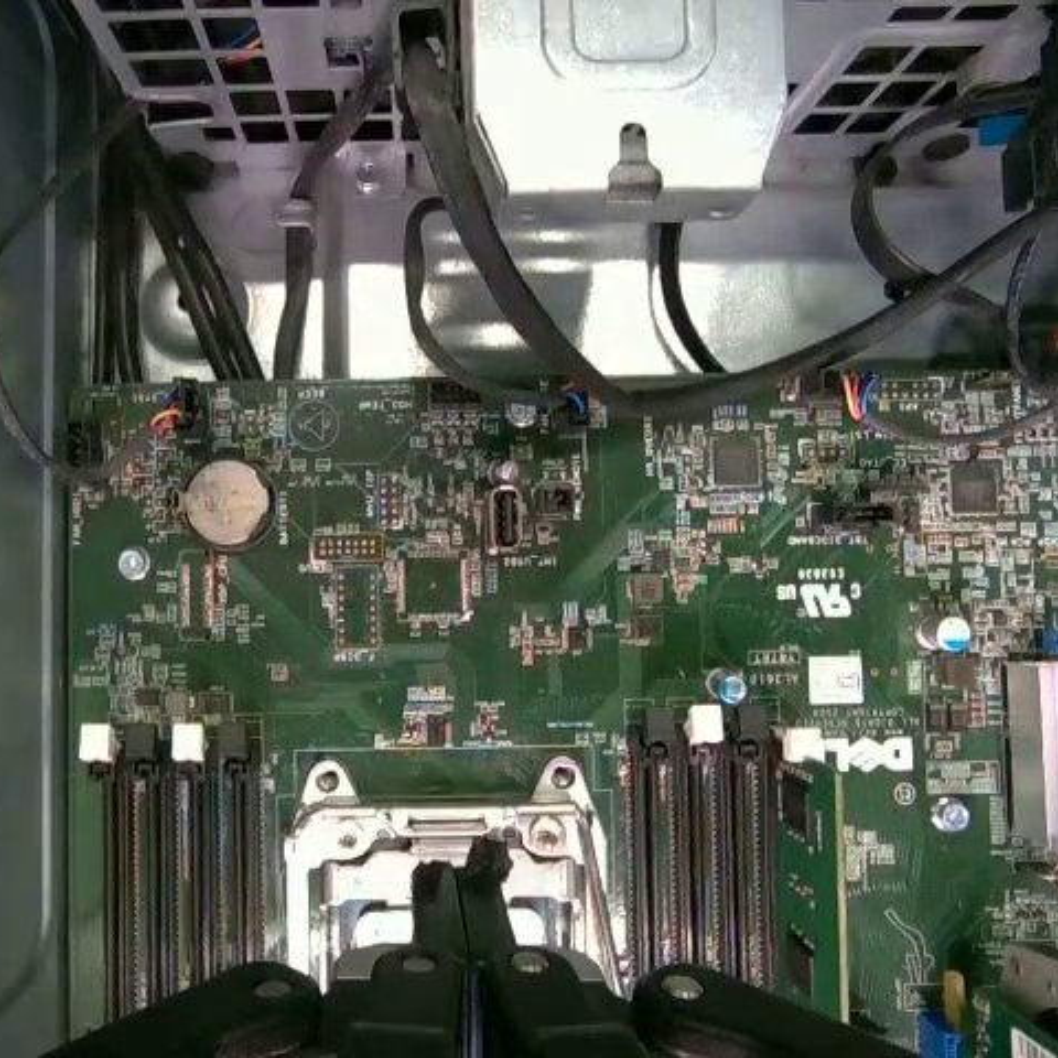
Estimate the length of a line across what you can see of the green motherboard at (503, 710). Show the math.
Physical size ≈ 23.1 cm
Edge pixels: (70, 703), (1040, 719)
Apparent size = √((1040 − 70)² + (719 − 703)²) = 970 px
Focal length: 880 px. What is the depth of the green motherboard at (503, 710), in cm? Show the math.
Distance from the camera = focal length × physical size / apparent size = 880 × 23.1 / 970 = 21.0 cm
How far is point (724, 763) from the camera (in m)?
0.205
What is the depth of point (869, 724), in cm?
21.1
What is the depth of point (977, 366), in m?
0.227
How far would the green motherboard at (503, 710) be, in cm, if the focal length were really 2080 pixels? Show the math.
Distance from the camera = focal length × physical size / apparent size = 2080 × 23.1 / 970 = 49.5 cm
